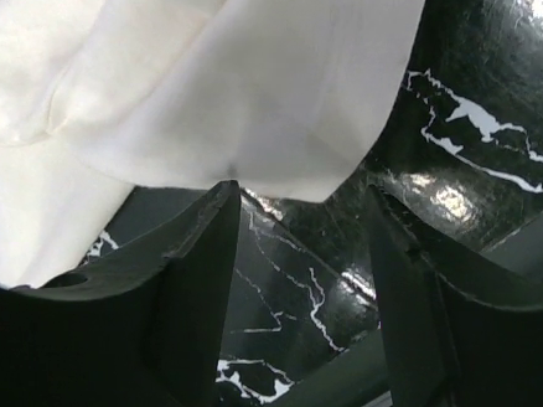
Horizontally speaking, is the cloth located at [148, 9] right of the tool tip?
No
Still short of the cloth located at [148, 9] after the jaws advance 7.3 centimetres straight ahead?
No
